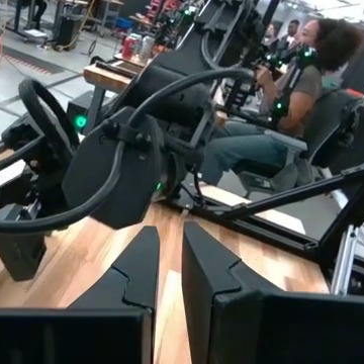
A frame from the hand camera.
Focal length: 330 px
> Depth of point (147, 247) from the viewer?
A. 6 inches
B. 3 inches
B. 3 inches
> How much farther from the camera is point (4, 54) than point (278, 146)?
A. 96 inches
B. 140 inches
A. 96 inches
> which is deeper point (27, 137) or point (210, 206)
A. point (27, 137)
B. point (210, 206)
B. point (210, 206)
